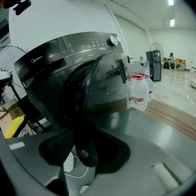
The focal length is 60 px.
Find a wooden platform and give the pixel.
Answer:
[174,118]

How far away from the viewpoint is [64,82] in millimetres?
210

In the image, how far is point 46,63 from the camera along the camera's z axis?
154mm

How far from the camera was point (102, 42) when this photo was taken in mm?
246

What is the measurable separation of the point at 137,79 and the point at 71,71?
2.623 ft

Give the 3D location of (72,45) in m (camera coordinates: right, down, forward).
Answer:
(-0.088, -0.206, 0.181)

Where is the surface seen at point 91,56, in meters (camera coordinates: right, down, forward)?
(-0.021, -0.180, 0.235)

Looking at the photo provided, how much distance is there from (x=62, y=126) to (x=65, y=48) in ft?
1.164

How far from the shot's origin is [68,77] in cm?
21.4

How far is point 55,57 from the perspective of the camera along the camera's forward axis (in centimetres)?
16.5

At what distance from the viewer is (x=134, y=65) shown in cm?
116.4

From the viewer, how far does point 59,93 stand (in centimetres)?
21.2

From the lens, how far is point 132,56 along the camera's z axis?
4.886 ft

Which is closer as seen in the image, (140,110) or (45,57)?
(45,57)

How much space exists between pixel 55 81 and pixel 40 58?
11.0 centimetres

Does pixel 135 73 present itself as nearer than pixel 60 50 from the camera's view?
No

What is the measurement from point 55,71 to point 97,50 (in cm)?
20.4

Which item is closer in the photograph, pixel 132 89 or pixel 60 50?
pixel 60 50
